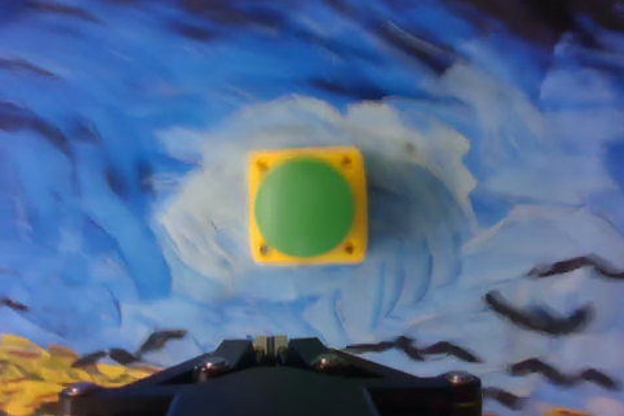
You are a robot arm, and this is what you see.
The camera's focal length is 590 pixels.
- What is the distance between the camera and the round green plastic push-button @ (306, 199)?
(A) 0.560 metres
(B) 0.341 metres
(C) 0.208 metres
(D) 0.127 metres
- B
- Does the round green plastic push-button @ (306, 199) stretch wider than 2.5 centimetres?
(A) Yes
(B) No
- A
